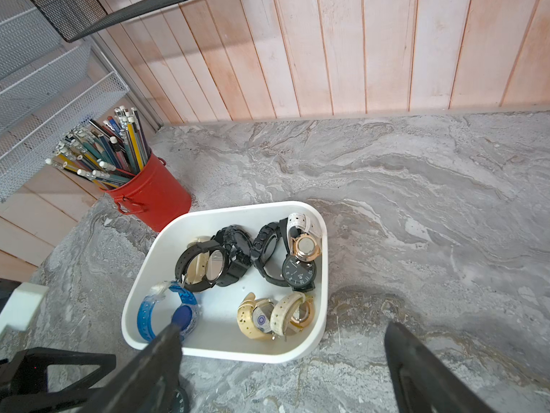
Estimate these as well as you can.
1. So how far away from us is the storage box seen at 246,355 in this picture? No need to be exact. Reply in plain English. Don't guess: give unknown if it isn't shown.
The distance from the camera to the storage box seen at 246,355 comes out to 9 inches.
